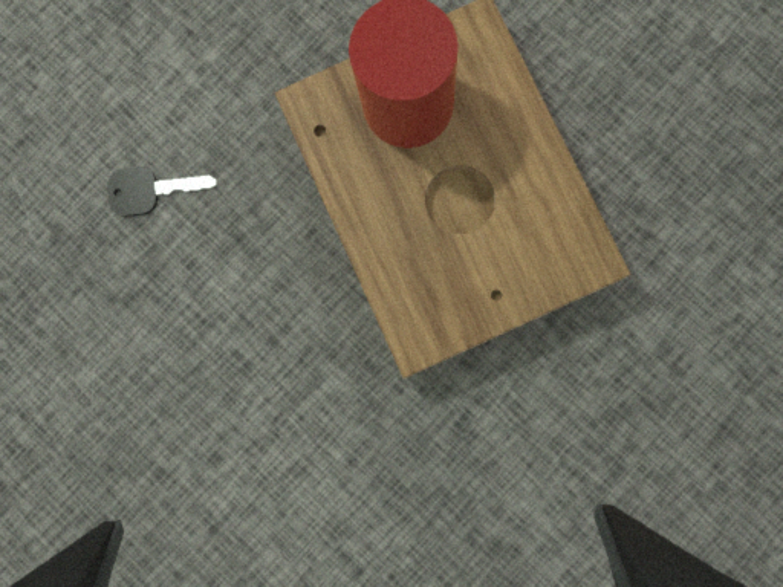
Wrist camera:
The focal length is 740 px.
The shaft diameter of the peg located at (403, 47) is 4.0 cm.
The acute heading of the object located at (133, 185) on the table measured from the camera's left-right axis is 5 deg.
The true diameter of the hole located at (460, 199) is 3.1 cm.
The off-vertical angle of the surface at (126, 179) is 90 deg.
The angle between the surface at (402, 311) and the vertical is 90 deg.
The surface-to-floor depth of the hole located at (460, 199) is 0.7 cm.
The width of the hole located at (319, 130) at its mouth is 0.6 cm.
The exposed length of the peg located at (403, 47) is 5.7 cm.
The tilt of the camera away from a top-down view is 7 deg.
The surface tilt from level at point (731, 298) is 0 deg.
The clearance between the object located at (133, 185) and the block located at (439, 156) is 4.4 cm.
